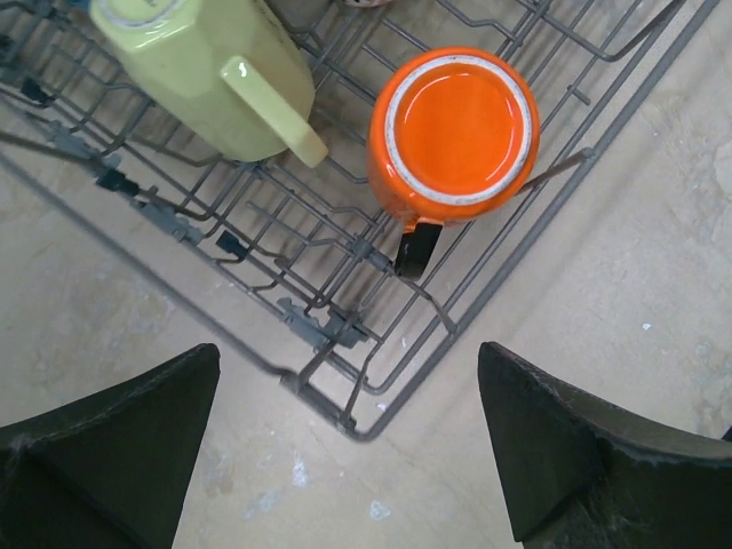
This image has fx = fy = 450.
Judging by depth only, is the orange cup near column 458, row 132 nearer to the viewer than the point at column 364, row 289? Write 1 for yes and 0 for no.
1

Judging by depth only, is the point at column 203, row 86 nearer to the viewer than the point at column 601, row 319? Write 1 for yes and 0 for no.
1

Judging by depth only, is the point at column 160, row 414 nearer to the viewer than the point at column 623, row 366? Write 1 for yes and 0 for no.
1

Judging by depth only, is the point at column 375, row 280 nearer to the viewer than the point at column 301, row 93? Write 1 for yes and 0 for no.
0

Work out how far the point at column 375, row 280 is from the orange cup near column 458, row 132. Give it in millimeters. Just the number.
152

